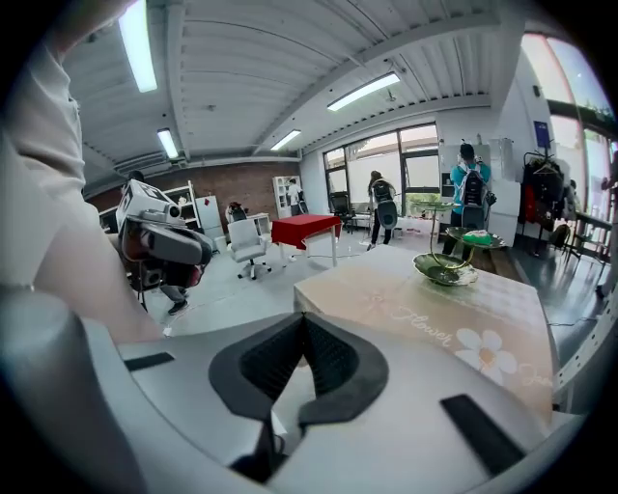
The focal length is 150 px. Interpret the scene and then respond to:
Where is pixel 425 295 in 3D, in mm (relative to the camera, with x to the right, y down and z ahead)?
(370, 163, 368)

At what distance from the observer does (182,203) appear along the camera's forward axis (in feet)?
9.830

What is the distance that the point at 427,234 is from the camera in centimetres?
254.1

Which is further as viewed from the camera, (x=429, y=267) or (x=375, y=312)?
(x=429, y=267)

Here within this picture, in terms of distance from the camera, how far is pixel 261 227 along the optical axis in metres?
4.621

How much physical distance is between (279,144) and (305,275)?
326.7 cm

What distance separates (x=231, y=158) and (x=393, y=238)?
16.124 ft

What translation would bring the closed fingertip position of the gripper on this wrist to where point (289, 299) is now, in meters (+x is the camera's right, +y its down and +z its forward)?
(-0.194, 0.596, 1.521)

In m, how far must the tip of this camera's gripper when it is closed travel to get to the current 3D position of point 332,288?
0.420

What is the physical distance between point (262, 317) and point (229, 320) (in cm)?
37.1

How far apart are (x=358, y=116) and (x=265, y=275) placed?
158.74 inches

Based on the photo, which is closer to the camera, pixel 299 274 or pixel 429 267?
pixel 429 267

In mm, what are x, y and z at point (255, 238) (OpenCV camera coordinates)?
(-862, -83, 2390)

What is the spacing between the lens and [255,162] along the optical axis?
4404 mm

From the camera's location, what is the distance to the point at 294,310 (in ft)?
1.910

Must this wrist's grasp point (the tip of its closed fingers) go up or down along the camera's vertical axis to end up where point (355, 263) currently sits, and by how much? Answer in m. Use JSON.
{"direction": "down", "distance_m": 0.040}

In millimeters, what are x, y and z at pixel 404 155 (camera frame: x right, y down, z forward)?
(2322, -2095, 2793)

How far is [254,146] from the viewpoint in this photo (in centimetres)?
352.1

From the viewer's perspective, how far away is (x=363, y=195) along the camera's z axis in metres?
4.066

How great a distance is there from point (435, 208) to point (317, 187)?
5.090 m

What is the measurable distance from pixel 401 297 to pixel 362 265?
242 millimetres

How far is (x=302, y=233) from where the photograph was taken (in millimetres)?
1623

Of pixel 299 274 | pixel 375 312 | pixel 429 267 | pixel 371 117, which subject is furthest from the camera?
pixel 371 117

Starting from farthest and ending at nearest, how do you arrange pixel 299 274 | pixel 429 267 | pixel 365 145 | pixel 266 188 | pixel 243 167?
pixel 266 188
pixel 243 167
pixel 365 145
pixel 299 274
pixel 429 267

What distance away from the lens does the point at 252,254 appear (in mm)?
2098

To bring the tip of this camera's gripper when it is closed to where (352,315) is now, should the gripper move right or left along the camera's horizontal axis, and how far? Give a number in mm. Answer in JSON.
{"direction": "right", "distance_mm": 133}

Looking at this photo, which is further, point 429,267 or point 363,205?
point 363,205
